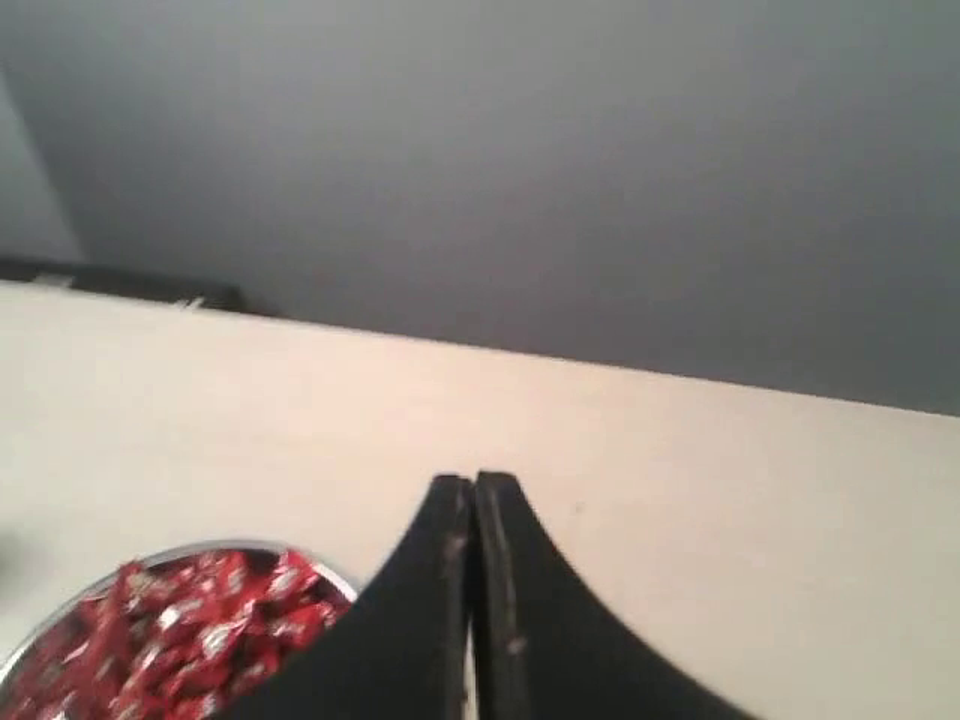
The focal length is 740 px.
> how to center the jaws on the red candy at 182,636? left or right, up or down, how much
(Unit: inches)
6.9 inches left / 10.2 inches down
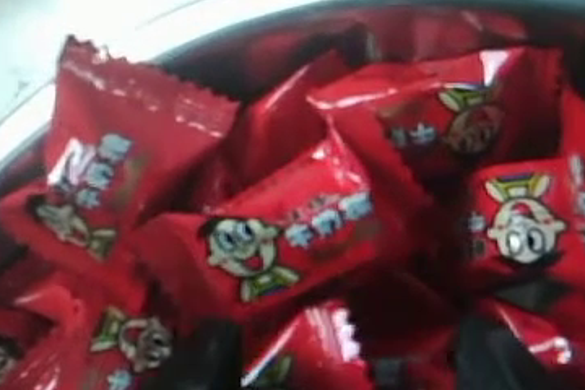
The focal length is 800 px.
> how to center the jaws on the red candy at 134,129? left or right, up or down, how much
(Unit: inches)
1.4 inches left / 1.2 inches up
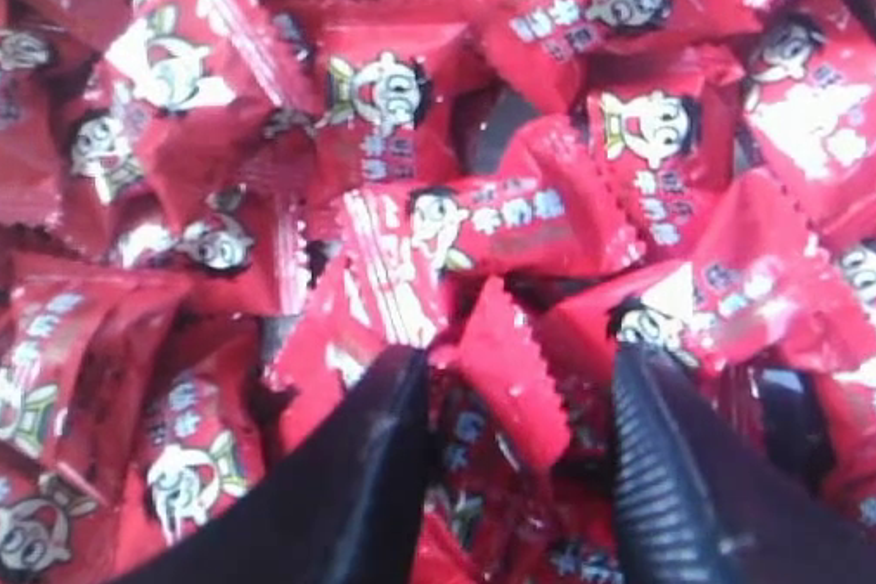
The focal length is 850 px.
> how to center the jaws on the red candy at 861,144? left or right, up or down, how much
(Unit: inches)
1.9 inches right / 1.3 inches up
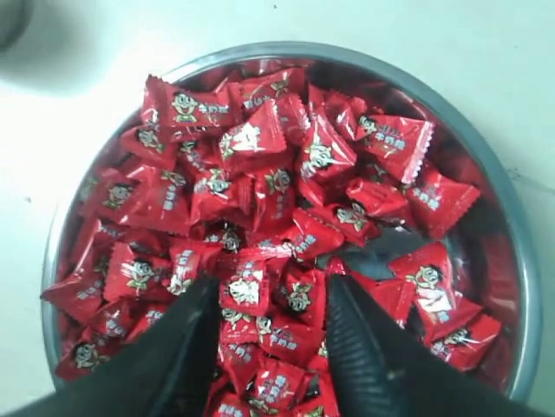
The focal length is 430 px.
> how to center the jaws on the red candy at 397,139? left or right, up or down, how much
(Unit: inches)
2.3 inches right / 0.9 inches up
